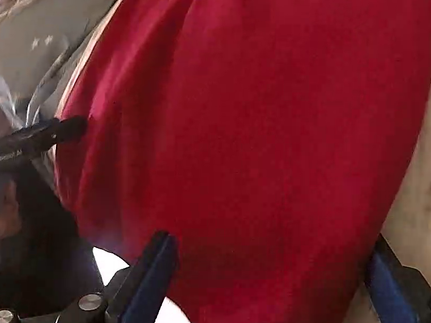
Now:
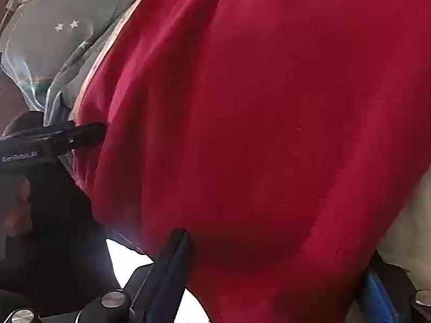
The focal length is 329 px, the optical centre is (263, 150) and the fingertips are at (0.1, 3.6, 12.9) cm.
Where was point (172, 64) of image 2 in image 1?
[144, 80]
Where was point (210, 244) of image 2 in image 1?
[193, 246]
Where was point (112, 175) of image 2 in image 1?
[92, 184]
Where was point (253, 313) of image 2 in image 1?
[238, 316]
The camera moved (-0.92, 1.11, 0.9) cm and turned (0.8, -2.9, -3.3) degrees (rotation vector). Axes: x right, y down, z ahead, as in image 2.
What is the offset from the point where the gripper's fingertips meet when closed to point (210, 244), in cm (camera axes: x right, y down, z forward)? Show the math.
In image 1: (193, 246)
Lens distortion: too large to triangulate
Depth ≈ 14.6 cm
Right of the camera ≈ -2.5 cm
Down from the camera ≈ 4.3 cm
From the fingertips = (right, down, depth) - fingertips = (-2.5, 4.3, 14.6) - (0.1, 3.6, 12.9) = (-2.6, 0.7, 1.7) cm
Between the fingers? maybe
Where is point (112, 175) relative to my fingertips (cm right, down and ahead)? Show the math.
In image 1: (92, 184)
Lens distortion: too large to triangulate
Depth ≈ 20.7 cm
Right of the camera ≈ -10.4 cm
Down from the camera ≈ 1.7 cm
From the fingertips = (right, down, depth) - fingertips = (-10.4, 1.7, 20.7) - (0.1, 3.6, 12.9) = (-10.5, -1.9, 7.8) cm
Between the fingers? no
